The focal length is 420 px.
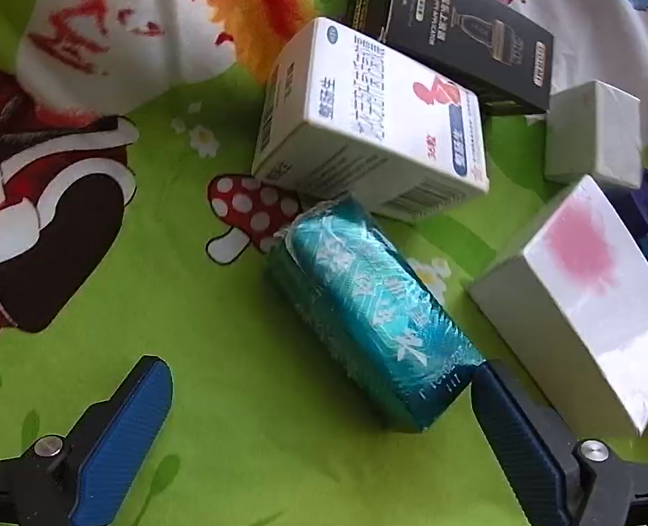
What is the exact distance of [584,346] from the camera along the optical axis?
0.120 meters

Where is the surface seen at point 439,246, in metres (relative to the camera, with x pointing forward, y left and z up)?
(0.156, -0.044, 0.006)

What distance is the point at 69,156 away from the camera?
108 mm

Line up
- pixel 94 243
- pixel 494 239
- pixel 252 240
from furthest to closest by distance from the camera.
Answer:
pixel 494 239 > pixel 252 240 > pixel 94 243

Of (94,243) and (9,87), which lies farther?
(94,243)

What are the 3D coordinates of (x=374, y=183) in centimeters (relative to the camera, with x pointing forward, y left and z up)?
(12.9, -1.6, 2.5)

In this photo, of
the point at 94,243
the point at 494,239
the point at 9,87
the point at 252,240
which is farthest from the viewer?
the point at 494,239

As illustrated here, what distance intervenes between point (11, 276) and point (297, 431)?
3.95 inches

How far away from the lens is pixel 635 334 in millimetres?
129

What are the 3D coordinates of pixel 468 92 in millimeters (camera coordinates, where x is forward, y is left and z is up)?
(130, -51, 59)

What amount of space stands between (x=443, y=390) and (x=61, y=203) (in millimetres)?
125

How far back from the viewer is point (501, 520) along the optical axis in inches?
5.02

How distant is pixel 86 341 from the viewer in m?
0.112

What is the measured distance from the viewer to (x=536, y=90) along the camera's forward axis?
0.139 meters

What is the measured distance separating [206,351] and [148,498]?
0.051 metres

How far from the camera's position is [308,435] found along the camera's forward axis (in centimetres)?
12.3

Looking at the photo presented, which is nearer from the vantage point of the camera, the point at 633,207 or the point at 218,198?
the point at 218,198

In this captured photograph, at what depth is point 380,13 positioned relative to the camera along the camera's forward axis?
11.4cm

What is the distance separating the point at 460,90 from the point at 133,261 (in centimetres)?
12.2

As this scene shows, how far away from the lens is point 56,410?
0.103m

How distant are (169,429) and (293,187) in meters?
0.088

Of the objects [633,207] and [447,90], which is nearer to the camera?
[447,90]
